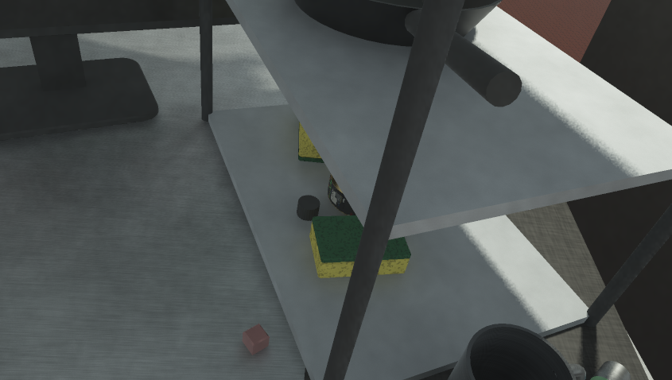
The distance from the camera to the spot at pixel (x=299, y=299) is 49.7 centimeters.
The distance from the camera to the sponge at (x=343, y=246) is 51.6 centimeters.
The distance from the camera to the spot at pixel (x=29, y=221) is 53.5 centimeters.
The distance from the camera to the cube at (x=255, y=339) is 45.2 centimeters.
